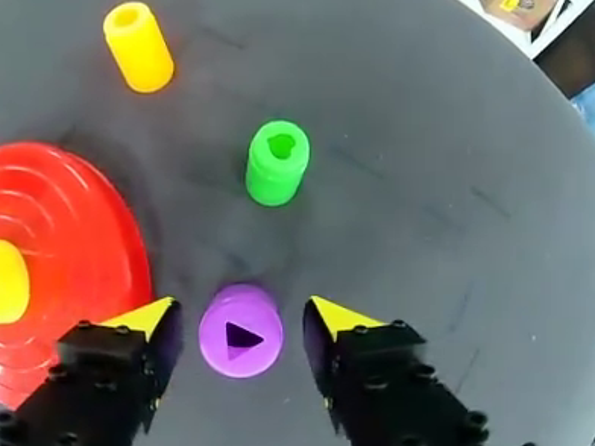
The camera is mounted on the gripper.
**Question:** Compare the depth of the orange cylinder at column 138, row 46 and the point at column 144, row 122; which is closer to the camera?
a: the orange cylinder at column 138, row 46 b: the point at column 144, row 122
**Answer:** a

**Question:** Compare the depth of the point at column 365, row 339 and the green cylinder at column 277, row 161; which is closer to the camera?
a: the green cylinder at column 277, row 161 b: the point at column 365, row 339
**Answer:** b

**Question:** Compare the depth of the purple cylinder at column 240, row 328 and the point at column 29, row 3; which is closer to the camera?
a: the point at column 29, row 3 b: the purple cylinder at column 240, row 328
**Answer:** b

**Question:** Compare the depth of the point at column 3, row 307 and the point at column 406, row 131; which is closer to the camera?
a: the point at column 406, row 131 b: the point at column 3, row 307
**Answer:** b

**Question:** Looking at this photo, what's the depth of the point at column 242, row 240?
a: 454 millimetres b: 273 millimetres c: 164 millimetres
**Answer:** c

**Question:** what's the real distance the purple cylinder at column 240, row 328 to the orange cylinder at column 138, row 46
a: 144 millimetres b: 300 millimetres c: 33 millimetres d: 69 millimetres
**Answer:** a

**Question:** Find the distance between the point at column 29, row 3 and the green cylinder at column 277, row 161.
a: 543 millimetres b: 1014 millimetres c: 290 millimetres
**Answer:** c

